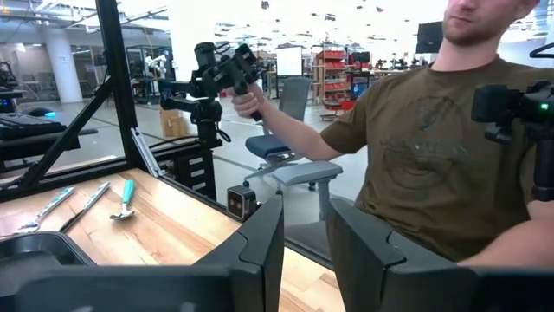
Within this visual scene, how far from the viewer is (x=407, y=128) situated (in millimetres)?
529

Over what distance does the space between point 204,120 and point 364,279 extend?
0.765 metres

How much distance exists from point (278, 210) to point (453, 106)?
1.639ft

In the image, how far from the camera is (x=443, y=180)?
18.72 inches

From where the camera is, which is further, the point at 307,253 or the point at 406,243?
the point at 307,253

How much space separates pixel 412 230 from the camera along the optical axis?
0.515 meters

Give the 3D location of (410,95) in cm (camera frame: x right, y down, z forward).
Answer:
(25.3, -12.0, 53.7)

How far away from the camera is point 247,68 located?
0.604 meters

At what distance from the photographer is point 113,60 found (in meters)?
0.649

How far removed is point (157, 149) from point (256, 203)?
48.2cm

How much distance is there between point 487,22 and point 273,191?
191.3cm

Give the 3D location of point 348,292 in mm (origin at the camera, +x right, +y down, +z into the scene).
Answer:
(20, 40, 83)

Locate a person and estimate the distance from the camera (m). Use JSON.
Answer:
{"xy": [433, 148], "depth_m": 0.492}

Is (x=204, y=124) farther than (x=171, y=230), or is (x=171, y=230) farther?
(x=204, y=124)

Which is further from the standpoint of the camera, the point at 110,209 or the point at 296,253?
the point at 110,209

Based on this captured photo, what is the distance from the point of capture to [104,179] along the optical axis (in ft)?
2.148

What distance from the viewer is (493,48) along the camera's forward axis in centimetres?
46.6

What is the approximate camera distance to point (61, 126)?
0.891 metres
